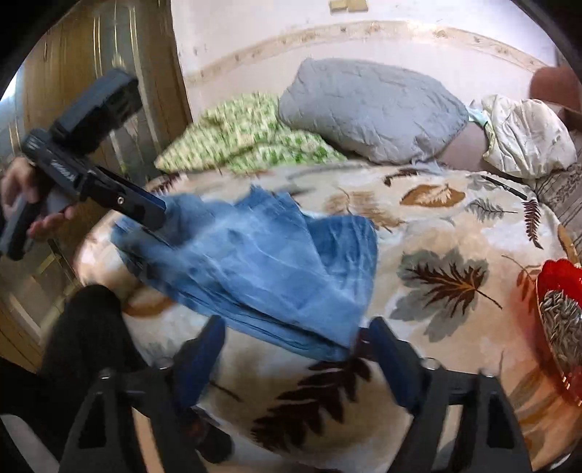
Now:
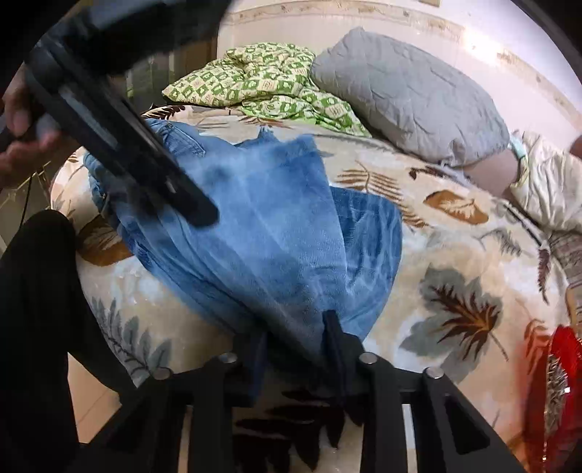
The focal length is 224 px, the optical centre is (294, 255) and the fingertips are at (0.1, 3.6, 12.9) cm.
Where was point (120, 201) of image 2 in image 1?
[160, 266]
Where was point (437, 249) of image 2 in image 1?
[409, 239]
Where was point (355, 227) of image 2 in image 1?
[338, 243]
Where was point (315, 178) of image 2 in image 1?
[297, 219]
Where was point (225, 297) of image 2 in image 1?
[259, 315]
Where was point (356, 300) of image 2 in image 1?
[349, 294]
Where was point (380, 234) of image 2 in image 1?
[358, 243]
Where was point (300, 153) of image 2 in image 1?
[280, 204]
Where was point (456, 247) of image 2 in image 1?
[424, 232]
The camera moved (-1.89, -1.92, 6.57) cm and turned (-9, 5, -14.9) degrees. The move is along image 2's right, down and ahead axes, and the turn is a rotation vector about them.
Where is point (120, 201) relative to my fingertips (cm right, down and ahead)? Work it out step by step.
Match in image 1: (160, 266)
Lens distortion: too large to triangulate
Depth by eye ≈ 15.2 cm
Right of the camera ≈ -15.6 cm
Down from the camera ≈ -4.9 cm
From the fingertips = (right, down, depth) - fingertips = (-15.6, -4.9, 15.2) - (0.1, 3.6, 12.9) = (-15.7, -8.5, 2.3) cm
Between the fingers? no
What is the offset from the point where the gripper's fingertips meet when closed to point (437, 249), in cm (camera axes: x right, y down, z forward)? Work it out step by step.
Match in image 1: (409, 239)
Lens distortion: too large to triangulate
Depth by eye ≈ 19.4 cm
Right of the camera ≈ 14.5 cm
Down from the camera ≈ -0.7 cm
From the fingertips = (right, down, depth) - fingertips = (14.5, -0.7, 19.4) - (0.1, 3.6, 12.9) = (14.4, -4.3, 6.5) cm
Between the fingers? no
